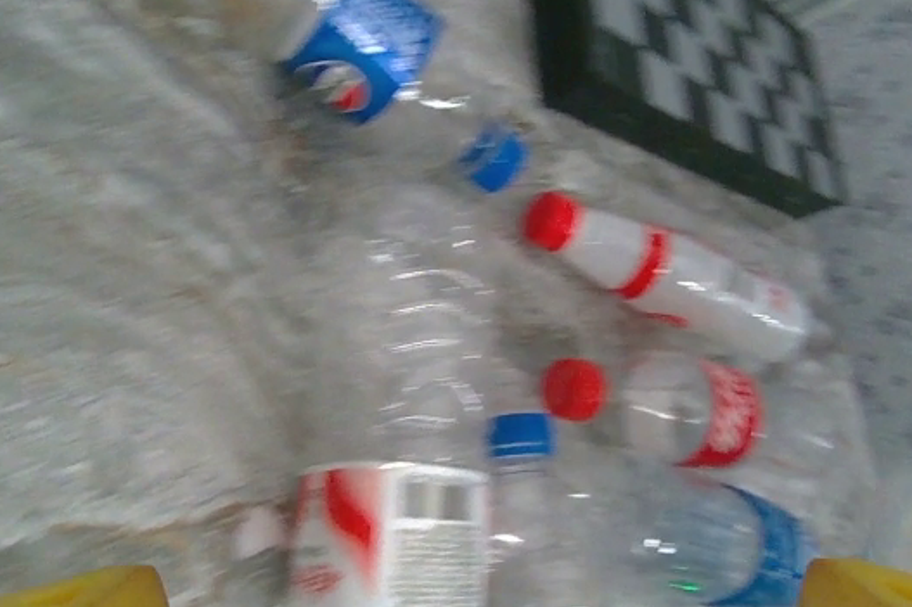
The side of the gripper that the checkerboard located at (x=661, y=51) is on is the right.
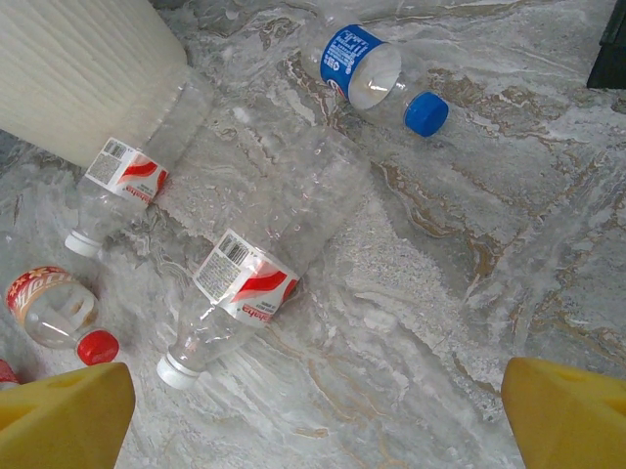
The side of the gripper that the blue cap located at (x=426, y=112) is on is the right.
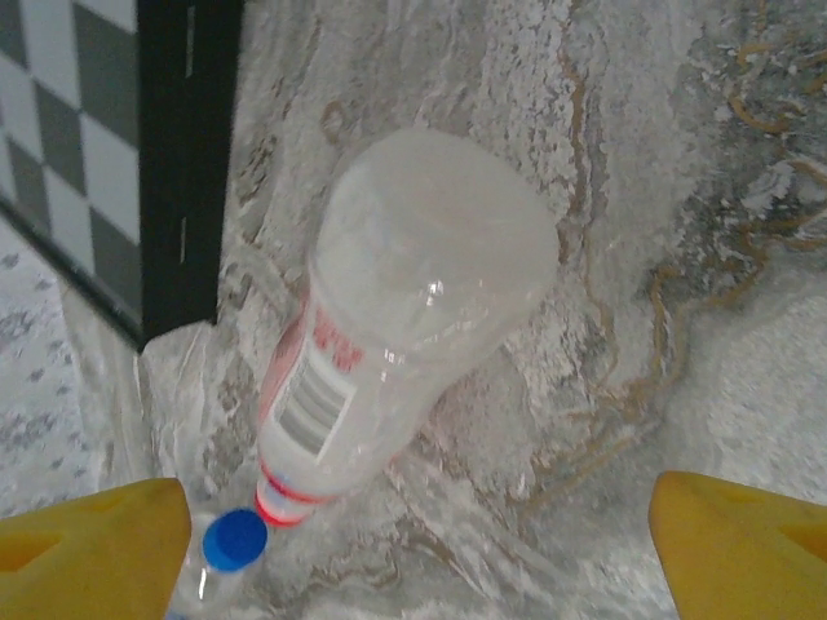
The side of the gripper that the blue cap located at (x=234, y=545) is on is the left.
